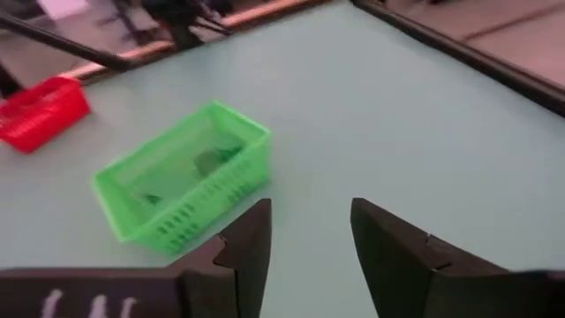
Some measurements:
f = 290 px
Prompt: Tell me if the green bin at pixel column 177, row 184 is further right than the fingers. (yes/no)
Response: No.

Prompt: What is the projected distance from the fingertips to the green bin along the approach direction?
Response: Around 18.1 centimetres.

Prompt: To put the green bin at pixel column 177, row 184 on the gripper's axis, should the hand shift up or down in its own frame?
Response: Down.

